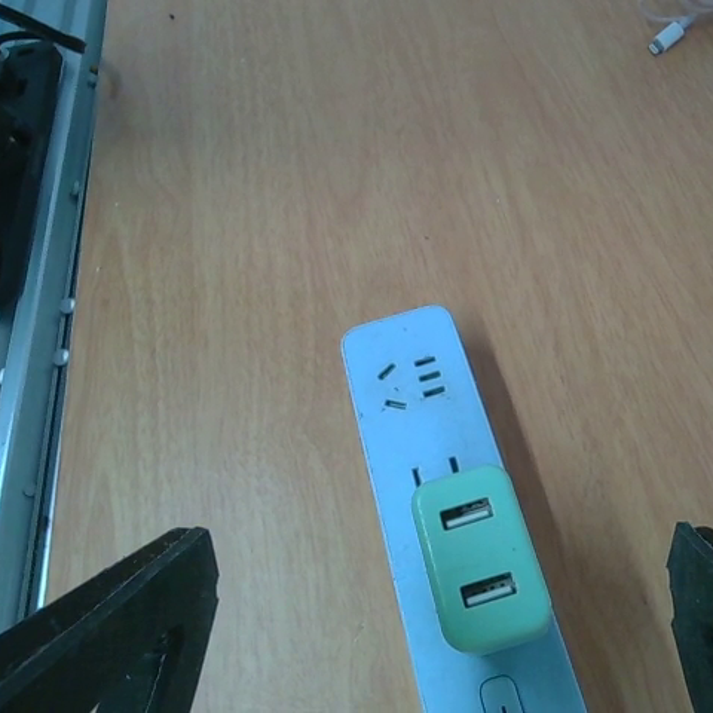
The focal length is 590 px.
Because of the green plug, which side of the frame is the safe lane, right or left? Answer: Left
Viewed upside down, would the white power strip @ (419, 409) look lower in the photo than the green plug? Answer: Yes
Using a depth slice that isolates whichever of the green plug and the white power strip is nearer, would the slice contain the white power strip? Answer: No
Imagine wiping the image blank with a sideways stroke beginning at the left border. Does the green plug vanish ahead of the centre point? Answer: No
